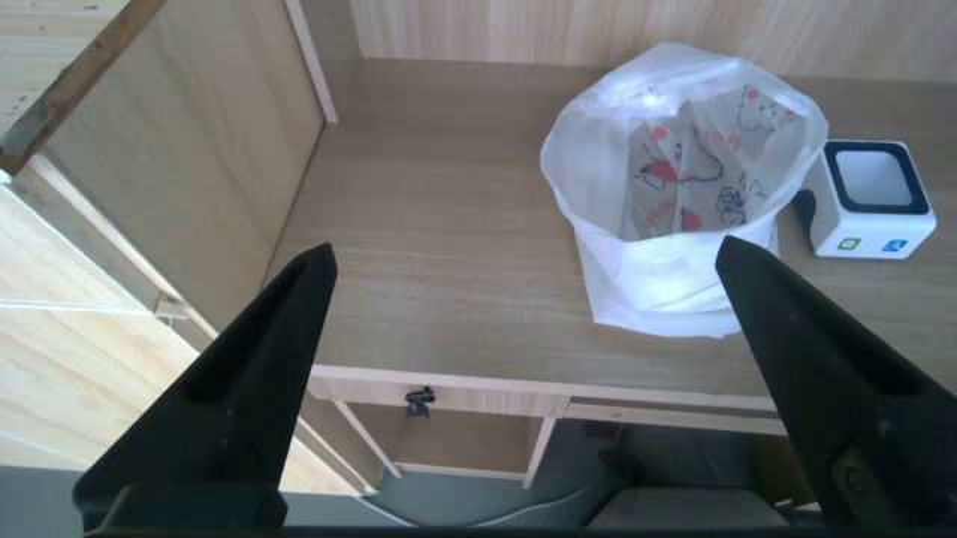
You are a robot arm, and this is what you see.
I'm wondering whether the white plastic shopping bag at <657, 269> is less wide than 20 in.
Yes.

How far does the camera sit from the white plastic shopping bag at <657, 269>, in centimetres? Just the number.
39.4

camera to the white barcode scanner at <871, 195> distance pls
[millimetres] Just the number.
479

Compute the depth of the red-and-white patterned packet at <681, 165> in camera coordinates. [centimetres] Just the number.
57.1

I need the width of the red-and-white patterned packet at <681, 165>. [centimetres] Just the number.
23.9

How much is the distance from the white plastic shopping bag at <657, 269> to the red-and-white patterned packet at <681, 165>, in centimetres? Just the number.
23.5

